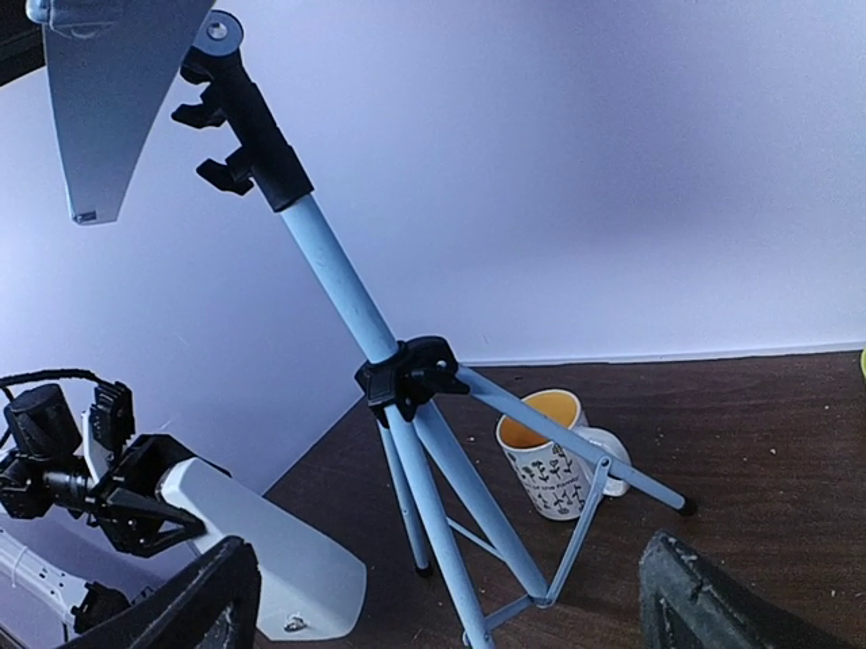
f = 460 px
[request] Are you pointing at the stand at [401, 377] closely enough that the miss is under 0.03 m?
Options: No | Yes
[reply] No
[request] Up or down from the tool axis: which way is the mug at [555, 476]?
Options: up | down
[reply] down
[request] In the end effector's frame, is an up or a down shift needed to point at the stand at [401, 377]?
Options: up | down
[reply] down
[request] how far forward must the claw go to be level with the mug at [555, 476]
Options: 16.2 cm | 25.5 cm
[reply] 25.5 cm
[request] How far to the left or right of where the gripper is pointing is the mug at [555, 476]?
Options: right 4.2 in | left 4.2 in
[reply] right 4.2 in
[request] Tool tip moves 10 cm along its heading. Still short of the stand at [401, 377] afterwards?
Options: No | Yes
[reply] Yes
